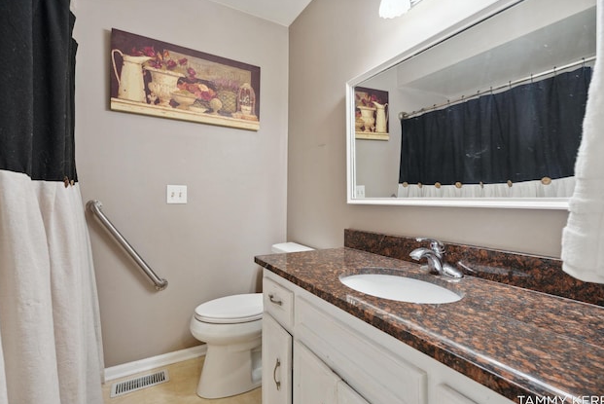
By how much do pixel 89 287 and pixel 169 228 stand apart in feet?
1.73

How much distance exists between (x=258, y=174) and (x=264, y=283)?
1041 mm

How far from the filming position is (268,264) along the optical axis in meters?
1.06

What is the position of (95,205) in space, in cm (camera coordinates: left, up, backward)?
(115, -2, -152)

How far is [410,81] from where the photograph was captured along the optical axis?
1172 millimetres

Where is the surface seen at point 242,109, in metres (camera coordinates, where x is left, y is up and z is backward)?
(0.43, 0.67, -1.95)

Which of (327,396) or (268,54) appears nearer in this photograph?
(327,396)

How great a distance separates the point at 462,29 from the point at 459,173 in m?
0.51

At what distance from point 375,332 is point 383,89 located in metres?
1.10

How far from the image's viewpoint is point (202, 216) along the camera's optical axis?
1.84 m

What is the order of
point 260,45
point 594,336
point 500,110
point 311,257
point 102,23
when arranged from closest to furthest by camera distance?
point 594,336
point 500,110
point 311,257
point 102,23
point 260,45

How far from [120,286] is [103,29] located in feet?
4.93

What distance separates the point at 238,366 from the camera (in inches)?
59.0

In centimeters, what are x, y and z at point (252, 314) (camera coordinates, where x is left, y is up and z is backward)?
(27, -61, -146)

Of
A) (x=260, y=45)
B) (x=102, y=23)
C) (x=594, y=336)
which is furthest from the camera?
(x=260, y=45)

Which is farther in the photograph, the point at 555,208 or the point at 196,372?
the point at 196,372

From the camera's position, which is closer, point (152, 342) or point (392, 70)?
point (392, 70)

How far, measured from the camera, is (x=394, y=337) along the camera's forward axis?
560 millimetres

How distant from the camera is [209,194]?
186 centimetres

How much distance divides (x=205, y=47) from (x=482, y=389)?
7.14 feet

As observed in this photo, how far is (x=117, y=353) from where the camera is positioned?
1597mm

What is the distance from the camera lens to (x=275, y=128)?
2.11m

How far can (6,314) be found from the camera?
0.69 meters
